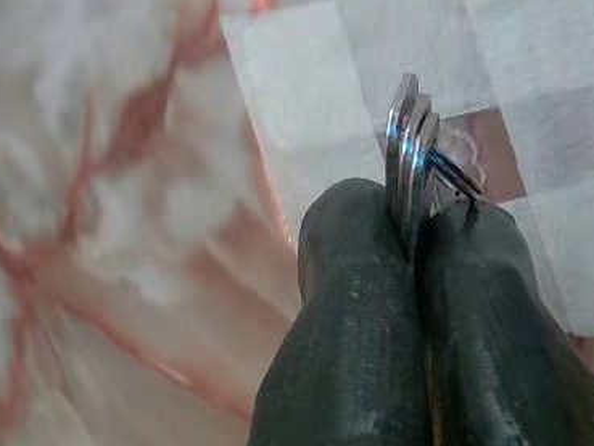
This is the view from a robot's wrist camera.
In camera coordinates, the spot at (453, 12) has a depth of 13.7cm.
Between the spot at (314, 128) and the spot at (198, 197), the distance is 4.7cm.
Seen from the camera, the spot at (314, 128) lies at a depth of 16.5cm.
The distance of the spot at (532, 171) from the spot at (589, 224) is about 1.7cm.
